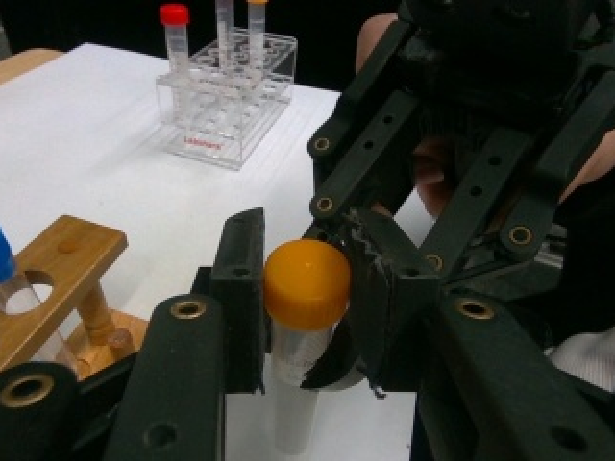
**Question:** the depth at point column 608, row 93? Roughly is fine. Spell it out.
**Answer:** one hundred nineteen millimetres

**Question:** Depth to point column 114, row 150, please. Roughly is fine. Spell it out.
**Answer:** three hundred eighty-three millimetres

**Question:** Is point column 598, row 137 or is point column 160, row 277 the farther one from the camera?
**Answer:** point column 160, row 277

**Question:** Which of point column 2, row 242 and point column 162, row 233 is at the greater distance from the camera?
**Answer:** point column 162, row 233

